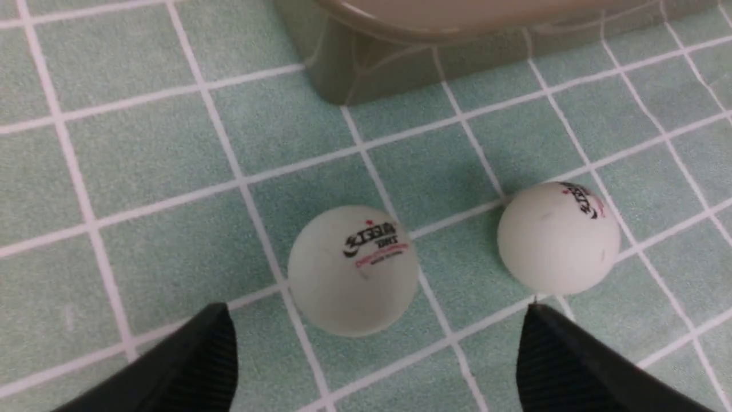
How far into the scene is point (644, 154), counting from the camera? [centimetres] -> About 23.7 cm
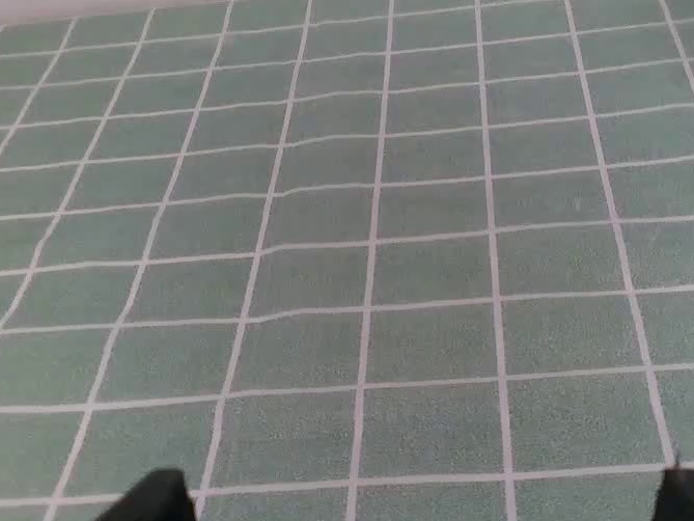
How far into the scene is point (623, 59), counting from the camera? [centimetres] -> About 45.4 cm
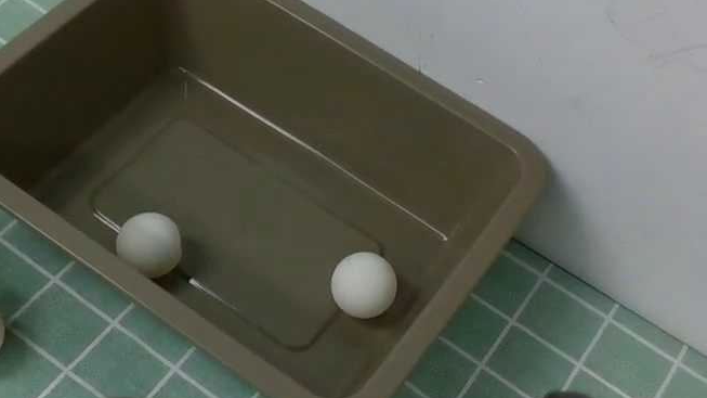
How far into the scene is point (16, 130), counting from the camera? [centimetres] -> About 59.4 cm
